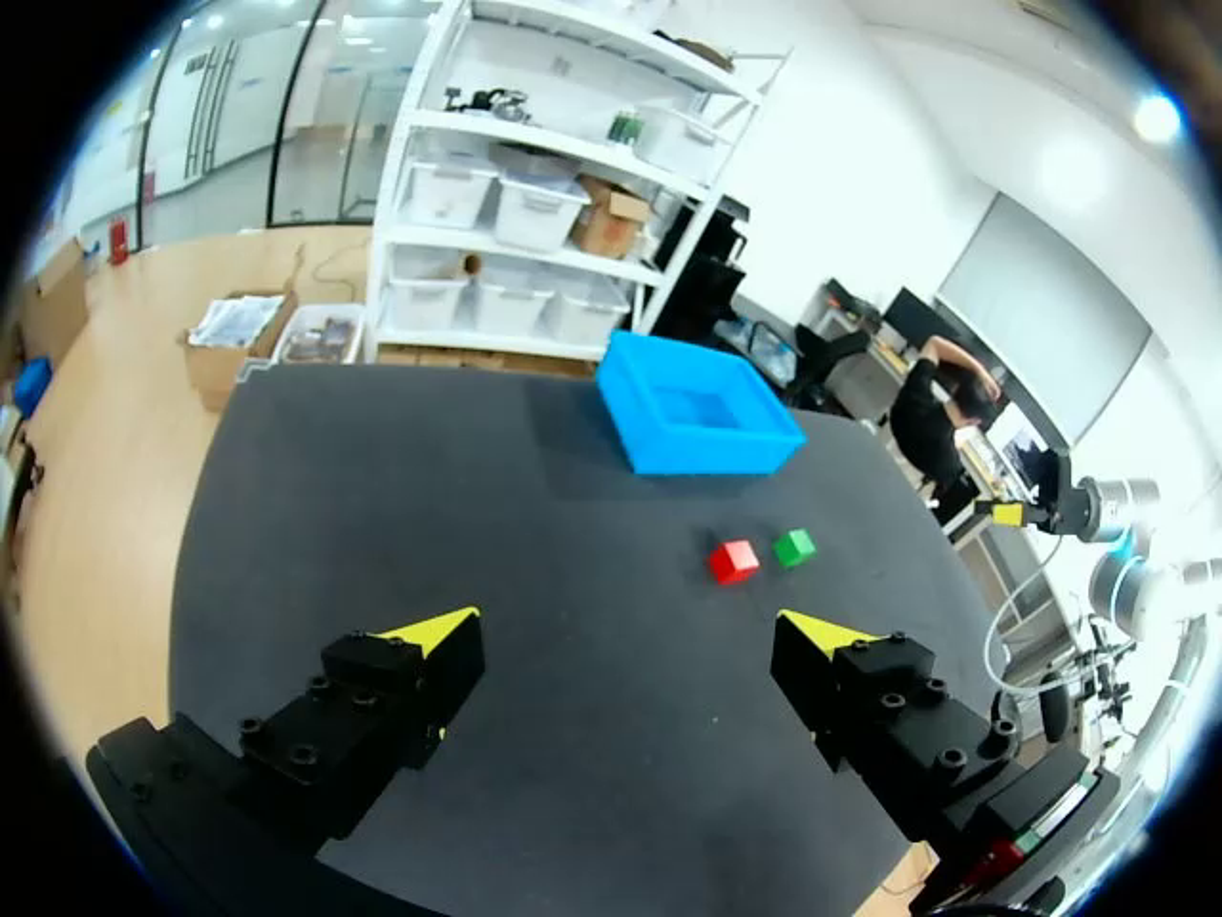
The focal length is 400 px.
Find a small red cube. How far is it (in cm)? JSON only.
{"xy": [732, 562], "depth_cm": 34.7}
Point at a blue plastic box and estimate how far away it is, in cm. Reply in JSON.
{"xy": [694, 409], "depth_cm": 54.2}
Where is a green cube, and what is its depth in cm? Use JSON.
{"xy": [795, 549], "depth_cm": 40.0}
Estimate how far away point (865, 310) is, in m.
2.299
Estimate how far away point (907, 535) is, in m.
0.603
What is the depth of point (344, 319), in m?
1.181
